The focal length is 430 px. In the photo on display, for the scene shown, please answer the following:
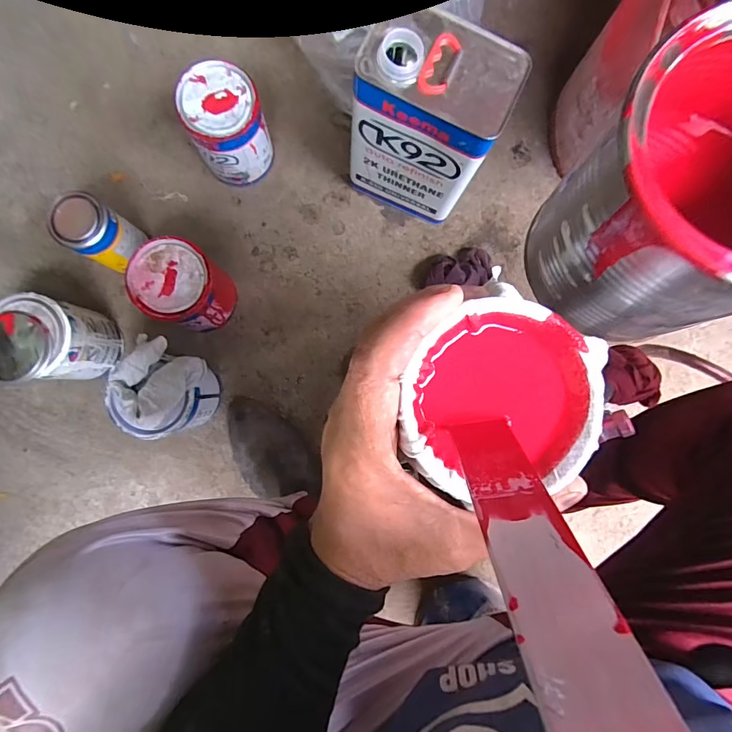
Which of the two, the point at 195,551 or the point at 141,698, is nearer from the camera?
the point at 141,698

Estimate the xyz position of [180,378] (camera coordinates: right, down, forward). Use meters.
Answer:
(-0.223, 0.015, 0.515)

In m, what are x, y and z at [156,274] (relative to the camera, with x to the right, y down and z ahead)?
(-0.261, -0.114, 0.537)

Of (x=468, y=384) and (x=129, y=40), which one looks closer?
(x=468, y=384)

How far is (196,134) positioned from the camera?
54.9 cm

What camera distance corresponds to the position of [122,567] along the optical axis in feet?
0.787

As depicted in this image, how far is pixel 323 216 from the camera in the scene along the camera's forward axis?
0.681 meters

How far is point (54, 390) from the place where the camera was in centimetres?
66.0

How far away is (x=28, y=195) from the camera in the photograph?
2.178 ft

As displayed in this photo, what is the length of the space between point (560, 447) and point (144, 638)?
23.3 centimetres

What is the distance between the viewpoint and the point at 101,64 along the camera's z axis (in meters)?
0.686

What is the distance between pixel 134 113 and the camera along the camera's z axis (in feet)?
2.231

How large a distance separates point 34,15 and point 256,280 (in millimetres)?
559

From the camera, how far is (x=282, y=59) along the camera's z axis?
2.268 feet

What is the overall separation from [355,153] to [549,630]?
2.024ft

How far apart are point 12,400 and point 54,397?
56 millimetres

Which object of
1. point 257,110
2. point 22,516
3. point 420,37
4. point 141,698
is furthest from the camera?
point 22,516

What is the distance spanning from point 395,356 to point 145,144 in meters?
0.721

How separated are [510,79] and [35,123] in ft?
2.344

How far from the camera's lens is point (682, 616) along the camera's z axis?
0.324 m

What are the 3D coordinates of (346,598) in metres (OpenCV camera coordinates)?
(-0.009, 0.108, 0.199)

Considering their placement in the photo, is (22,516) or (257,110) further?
(22,516)

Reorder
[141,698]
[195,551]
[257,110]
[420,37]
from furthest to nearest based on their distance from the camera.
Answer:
1. [257,110]
2. [420,37]
3. [195,551]
4. [141,698]
